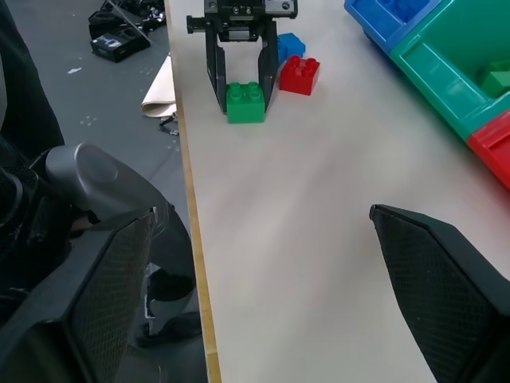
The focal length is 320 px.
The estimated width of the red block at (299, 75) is 34mm.
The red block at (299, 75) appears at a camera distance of 287mm.
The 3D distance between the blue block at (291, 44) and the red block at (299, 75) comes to 66mm.
